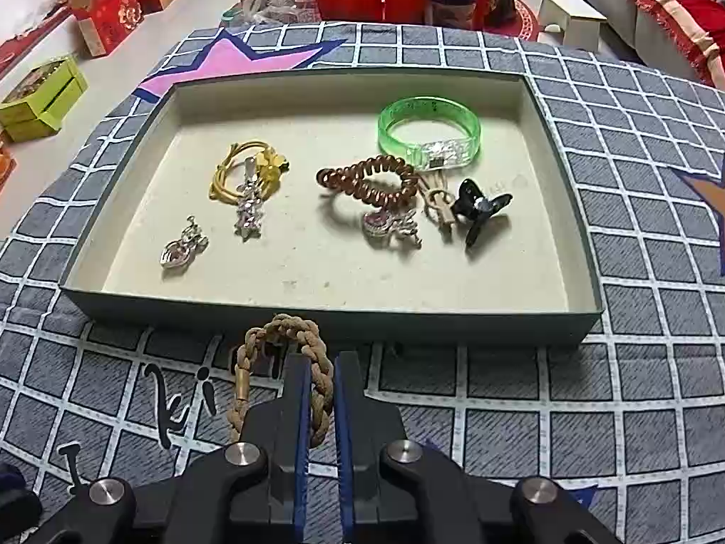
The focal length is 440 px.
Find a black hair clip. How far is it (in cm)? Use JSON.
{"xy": [473, 207], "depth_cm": 23.6}
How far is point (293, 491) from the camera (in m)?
0.071
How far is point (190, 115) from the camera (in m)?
0.351
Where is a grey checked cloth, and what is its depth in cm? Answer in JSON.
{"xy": [679, 410], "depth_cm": 16.4}
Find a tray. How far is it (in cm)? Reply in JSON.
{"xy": [529, 284], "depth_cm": 22.3}
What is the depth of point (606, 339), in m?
0.196
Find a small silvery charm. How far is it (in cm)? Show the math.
Pixel: (192, 242)
Endpoints: (167, 269), (200, 228)
Span in the image = √((200 − 167)² + (269 − 228)²) = 53 px
Real span ≈ 3.2 cm
Depth = focal length × real span / span in the image = 440 × 3.2 / 53 = 26.6 cm
